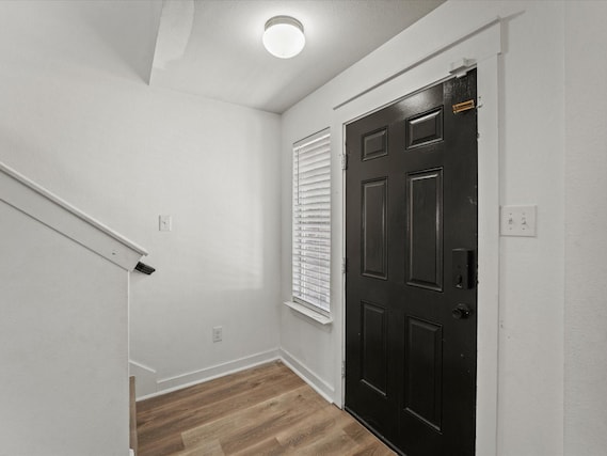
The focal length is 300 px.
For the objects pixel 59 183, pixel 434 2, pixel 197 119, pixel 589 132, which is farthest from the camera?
pixel 197 119

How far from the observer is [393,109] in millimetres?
1652

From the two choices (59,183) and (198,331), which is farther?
(198,331)

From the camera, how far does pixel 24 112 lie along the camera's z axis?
1952 mm

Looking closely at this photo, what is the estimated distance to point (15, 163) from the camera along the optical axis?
6.38 ft

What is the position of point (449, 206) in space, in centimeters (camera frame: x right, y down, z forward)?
(68, -10, 135)

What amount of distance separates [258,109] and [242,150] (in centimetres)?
42

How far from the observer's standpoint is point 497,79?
3.82 ft

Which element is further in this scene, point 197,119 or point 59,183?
point 197,119

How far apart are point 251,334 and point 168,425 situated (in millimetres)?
923

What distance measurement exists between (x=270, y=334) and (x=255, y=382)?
476 mm

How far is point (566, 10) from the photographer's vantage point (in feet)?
3.12

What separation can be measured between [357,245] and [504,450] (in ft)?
3.88

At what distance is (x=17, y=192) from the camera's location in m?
1.13

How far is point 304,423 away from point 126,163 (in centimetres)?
217

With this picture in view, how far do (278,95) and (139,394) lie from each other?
2528 mm

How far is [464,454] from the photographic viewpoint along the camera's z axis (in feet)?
4.22

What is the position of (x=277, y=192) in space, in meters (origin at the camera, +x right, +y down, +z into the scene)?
(-0.24, -0.34, 2.85)

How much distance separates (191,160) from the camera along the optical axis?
2.45 metres

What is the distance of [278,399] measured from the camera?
2164mm

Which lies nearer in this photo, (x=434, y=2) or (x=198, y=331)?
(x=434, y=2)

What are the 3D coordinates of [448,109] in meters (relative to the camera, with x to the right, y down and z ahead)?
(0.67, -0.55, 1.35)

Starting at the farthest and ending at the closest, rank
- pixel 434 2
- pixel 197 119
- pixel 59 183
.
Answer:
pixel 197 119 → pixel 59 183 → pixel 434 2
